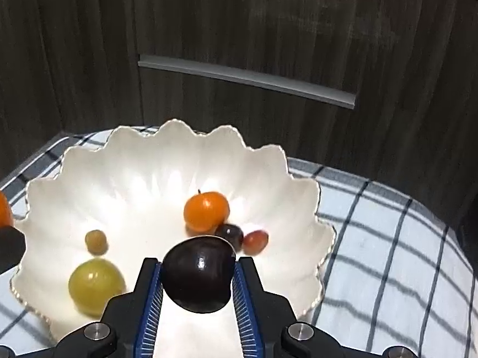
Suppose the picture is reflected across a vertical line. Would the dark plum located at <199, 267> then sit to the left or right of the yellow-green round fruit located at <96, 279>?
left
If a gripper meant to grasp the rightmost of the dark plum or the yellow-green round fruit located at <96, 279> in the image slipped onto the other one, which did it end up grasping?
the yellow-green round fruit
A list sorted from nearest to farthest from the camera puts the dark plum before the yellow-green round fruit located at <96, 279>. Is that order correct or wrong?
correct
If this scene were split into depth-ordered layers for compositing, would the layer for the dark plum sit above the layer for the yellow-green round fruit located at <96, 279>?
yes
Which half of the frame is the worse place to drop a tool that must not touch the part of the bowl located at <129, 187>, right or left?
left
